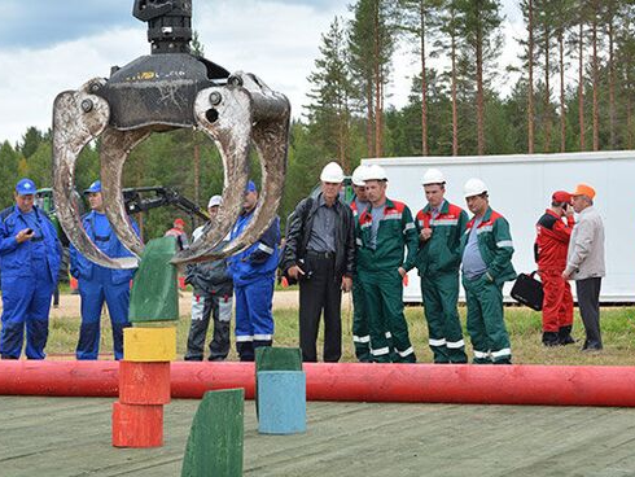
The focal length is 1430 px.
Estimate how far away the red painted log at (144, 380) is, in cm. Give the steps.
Opposite edges: (118, 381), (170, 381)
Physical size ≈ 30.1 cm
Size in pixels = 170 - 118 = 52 px
Distance = focal length · physical size / size in pixels = 1430 · 30.1 / 52 = 827.8 cm
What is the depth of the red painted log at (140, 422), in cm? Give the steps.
Opposite edges: (111, 424), (163, 424)
Physical size ≈ 30.3 cm
Size in pixels = 163 - 111 = 52 px
Distance = focal length · physical size / size in pixels = 1430 · 30.3 / 52 = 833.2 cm
